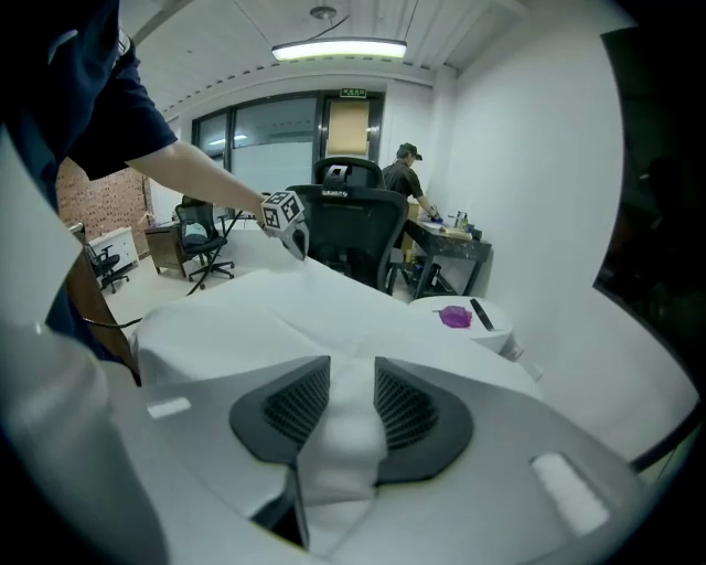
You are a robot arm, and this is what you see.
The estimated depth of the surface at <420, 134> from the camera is 1.68 m.
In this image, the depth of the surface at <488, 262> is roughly 1.05 m.
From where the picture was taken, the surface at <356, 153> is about 2.14 m away.
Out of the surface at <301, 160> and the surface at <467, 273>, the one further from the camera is the surface at <301, 160>.
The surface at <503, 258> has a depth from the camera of 0.90 m.
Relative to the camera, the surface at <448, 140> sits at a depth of 1.45 m.
